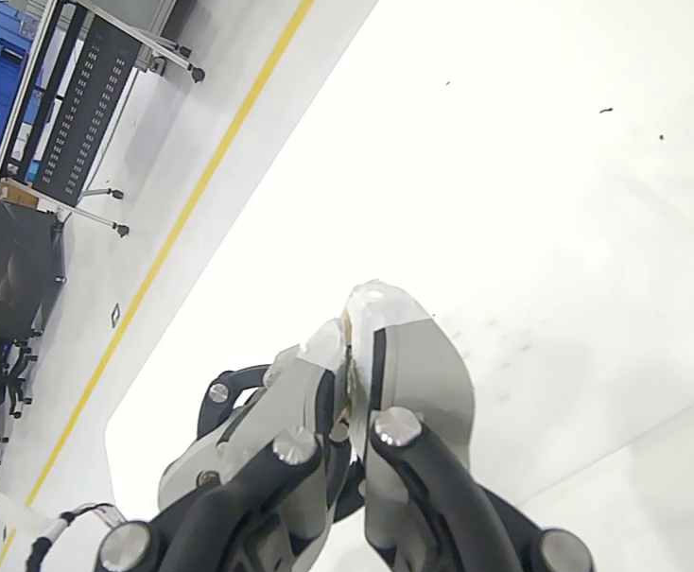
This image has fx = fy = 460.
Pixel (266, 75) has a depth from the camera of 201 centimetres.
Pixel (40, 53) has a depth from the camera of 221 centimetres.
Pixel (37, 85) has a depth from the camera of 238 centimetres.
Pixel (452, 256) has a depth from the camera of 35 centimetres.
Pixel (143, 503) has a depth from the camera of 61 centimetres.
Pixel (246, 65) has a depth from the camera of 217 centimetres.
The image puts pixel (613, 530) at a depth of 24 centimetres.
